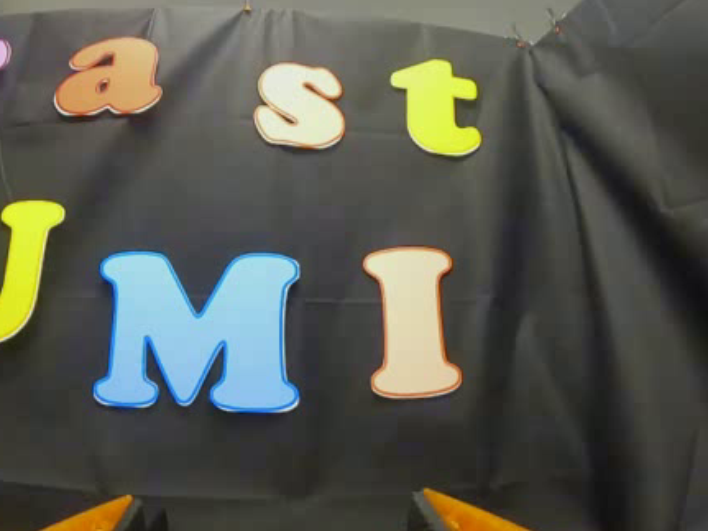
How far does the spot at pixel (468, 152) lie from the point of view of this shot (m)?
=> 1.076 meters
Tell me the distance from the viewpoint to the spot at pixel (191, 66). (Unit: m)
=> 1.023 meters
Find the depth of the spot at pixel (577, 354). (Unit: m)
=> 0.930 meters
The spot at pixel (615, 255) is how far from the camera (m)?
=> 0.932 meters
